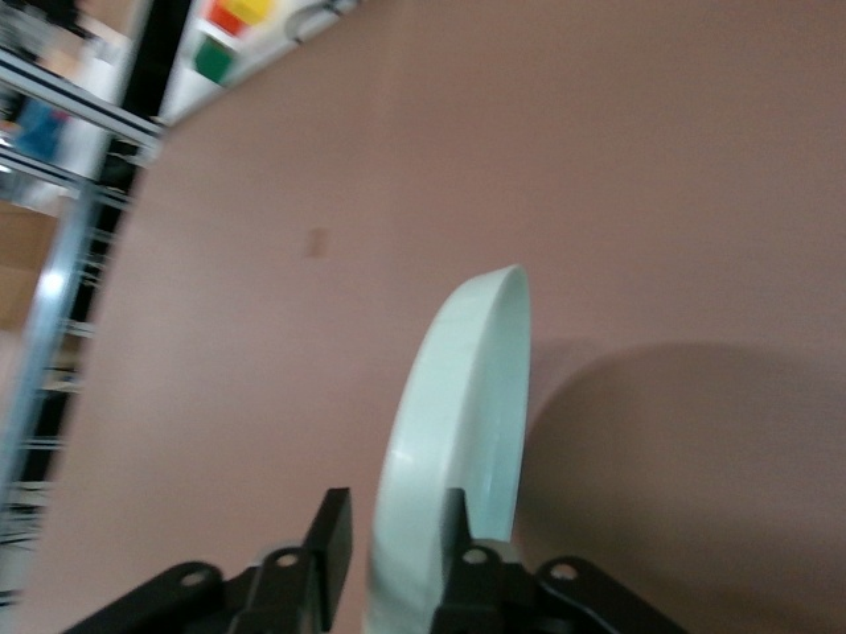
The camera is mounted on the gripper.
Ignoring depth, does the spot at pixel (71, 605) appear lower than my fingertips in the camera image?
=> yes
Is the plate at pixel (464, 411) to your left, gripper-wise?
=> no
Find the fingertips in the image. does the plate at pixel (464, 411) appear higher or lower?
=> higher
